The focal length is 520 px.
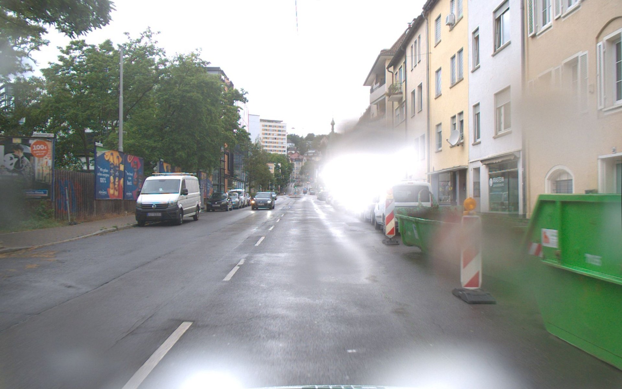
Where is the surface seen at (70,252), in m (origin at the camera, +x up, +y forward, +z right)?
(-1.44, 12.89, -6.06)

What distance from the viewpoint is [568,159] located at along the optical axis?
52.7 ft

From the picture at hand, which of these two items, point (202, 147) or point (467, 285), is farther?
point (202, 147)

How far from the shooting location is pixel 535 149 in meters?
18.3

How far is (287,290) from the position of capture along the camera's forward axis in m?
7.67

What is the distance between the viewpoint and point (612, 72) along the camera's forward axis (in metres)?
13.9

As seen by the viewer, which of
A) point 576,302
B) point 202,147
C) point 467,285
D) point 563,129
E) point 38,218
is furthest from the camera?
point 202,147

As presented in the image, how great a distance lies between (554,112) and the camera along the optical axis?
17.0m

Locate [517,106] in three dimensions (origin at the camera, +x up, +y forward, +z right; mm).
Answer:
(3058, 19840, 7648)

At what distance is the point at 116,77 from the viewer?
1600 inches

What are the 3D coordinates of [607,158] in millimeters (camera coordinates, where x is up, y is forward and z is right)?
(838, 14109, 7857)

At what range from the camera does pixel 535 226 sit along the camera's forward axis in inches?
244

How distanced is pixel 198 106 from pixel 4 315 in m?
35.8

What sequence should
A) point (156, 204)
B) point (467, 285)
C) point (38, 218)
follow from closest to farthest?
1. point (467, 285)
2. point (38, 218)
3. point (156, 204)

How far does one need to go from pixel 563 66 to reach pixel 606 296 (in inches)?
526

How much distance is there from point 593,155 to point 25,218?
2066 cm

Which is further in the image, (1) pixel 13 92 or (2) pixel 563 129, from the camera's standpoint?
(1) pixel 13 92

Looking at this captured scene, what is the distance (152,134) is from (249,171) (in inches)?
1357

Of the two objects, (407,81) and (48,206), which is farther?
(407,81)

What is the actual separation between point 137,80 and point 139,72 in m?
2.43

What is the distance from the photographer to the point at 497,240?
8508 mm

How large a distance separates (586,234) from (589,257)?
23 cm

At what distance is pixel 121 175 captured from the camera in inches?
1164
